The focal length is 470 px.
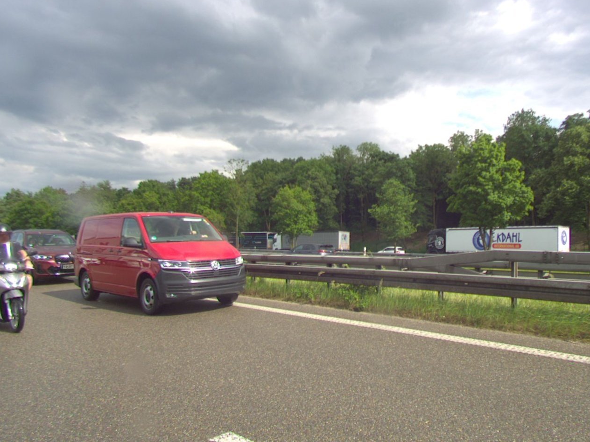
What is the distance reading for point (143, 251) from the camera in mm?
8876

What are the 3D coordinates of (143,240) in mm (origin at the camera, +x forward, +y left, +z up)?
(8963, 2803, -351)

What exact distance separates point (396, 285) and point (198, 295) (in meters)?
3.58

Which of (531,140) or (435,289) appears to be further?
(531,140)

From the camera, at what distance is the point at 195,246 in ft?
29.4

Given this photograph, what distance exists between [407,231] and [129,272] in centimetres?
3848

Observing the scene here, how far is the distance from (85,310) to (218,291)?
10.0ft

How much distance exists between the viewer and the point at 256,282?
1133cm

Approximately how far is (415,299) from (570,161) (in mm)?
48219

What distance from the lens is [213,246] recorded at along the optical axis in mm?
9229

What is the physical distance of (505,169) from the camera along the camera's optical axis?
118ft

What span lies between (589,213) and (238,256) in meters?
52.2

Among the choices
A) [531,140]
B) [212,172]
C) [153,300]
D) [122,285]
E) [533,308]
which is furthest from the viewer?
[212,172]

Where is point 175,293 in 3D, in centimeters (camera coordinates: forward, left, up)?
(839, 208, -125)

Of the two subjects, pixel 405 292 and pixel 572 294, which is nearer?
pixel 572 294

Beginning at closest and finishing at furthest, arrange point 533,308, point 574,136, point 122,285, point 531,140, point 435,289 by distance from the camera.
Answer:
point 533,308
point 435,289
point 122,285
point 574,136
point 531,140

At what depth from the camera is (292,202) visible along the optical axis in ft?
183

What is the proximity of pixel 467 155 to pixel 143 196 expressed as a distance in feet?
197

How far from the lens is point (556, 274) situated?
301 inches

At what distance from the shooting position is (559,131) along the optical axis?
62921 mm

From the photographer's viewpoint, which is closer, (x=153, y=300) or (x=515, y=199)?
(x=153, y=300)

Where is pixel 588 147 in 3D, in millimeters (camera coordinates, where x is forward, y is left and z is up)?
(47869, -31752, 7808)

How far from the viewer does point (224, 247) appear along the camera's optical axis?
367 inches
